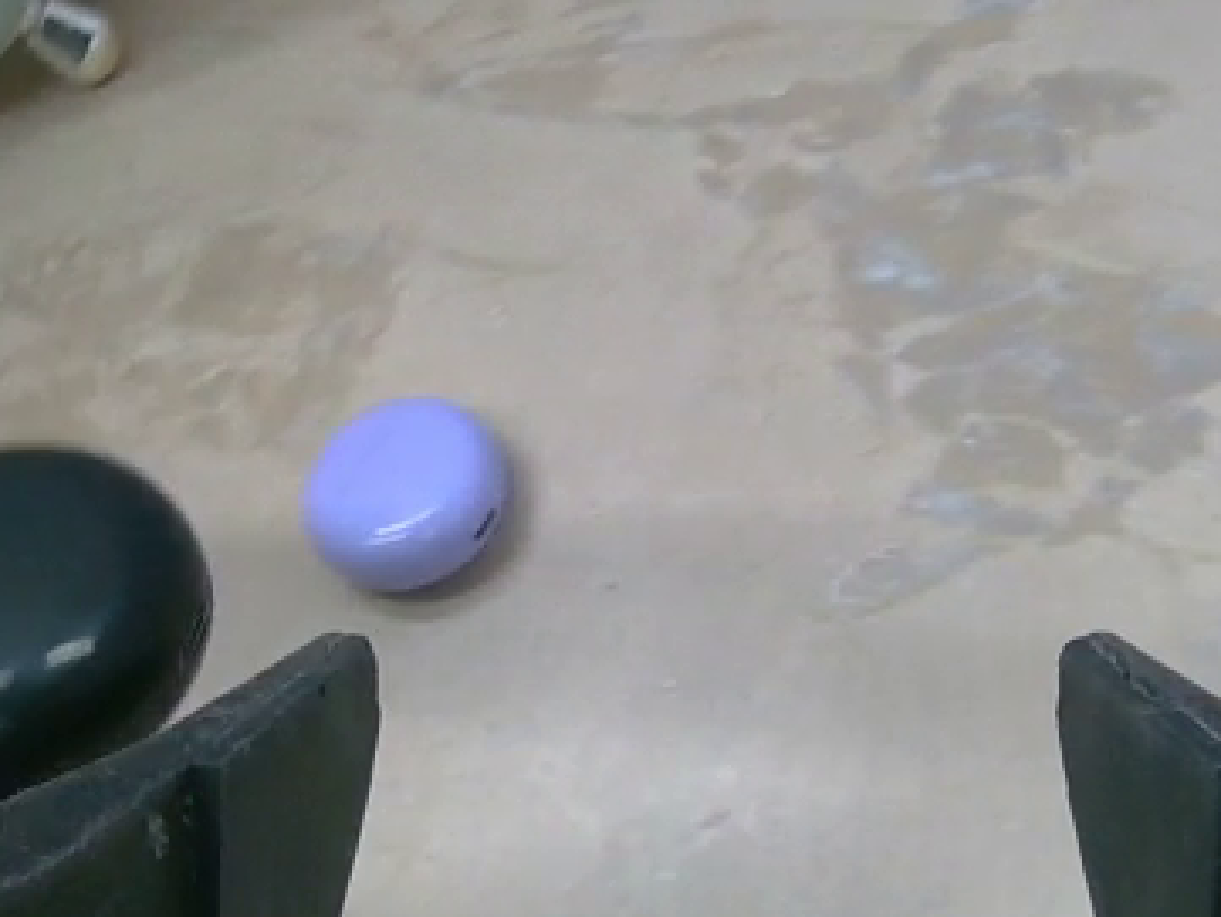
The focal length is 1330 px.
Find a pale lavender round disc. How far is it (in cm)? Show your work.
Location: (407, 492)
Opposite edges: (323, 550), (492, 438)
Apparent span = √((492 − 323)² + (550 − 438)²) = 203 px
True span ≈ 4.7 cm
Depth = focal length × true span / apparent span = 1330 × 4.7 / 203 = 30.8 cm
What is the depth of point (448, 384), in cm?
35.0
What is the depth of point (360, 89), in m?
0.42
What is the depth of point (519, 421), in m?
0.34
